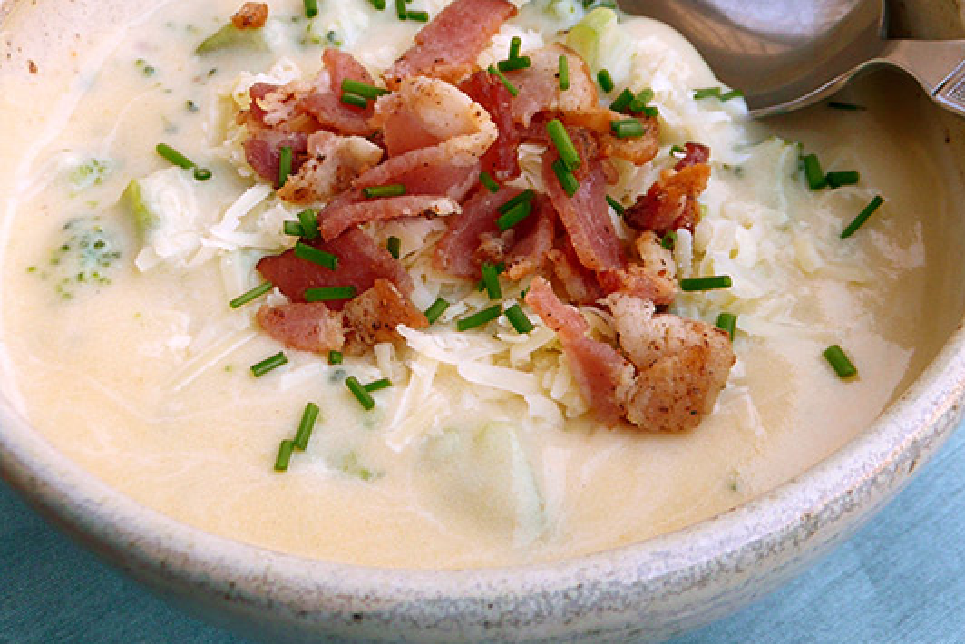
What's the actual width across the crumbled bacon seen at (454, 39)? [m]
0.011
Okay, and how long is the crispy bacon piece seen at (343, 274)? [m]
0.022
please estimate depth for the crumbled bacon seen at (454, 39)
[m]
0.346
